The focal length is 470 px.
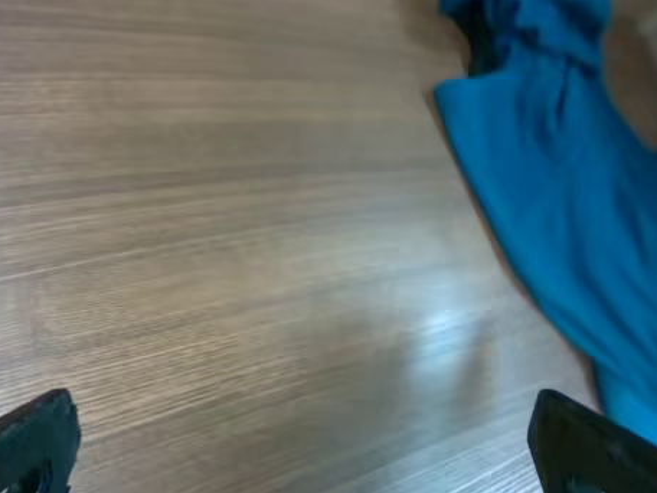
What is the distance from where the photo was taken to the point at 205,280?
324mm

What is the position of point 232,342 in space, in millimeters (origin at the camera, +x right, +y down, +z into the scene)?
(-66, 66, 319)

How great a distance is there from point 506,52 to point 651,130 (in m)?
0.32

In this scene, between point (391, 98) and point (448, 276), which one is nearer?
point (448, 276)

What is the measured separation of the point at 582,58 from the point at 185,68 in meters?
0.45

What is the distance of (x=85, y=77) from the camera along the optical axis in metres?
0.33

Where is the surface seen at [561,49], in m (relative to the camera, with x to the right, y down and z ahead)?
(0.261, -0.221, 0.534)

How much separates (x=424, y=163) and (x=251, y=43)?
195mm

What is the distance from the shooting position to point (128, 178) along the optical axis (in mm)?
322

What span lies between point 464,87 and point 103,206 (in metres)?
0.37

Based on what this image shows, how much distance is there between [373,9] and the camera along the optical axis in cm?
50.0

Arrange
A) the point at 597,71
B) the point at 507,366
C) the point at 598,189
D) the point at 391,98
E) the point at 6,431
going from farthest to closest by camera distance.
the point at 597,71 > the point at 598,189 > the point at 391,98 > the point at 507,366 > the point at 6,431

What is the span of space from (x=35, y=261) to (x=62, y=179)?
59 millimetres

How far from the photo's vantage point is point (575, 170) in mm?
503

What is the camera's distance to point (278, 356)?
1.084 feet

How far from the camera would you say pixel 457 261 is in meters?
0.44

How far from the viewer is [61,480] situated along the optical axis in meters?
0.09

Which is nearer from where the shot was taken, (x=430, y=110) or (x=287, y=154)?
(x=287, y=154)

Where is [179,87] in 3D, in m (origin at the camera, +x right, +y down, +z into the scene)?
(-0.118, -0.126, 0.363)

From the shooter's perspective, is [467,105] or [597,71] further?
[597,71]

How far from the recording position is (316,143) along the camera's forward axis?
0.41 metres

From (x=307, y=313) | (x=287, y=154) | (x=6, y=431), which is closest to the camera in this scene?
(x=6, y=431)

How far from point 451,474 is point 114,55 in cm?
41.2
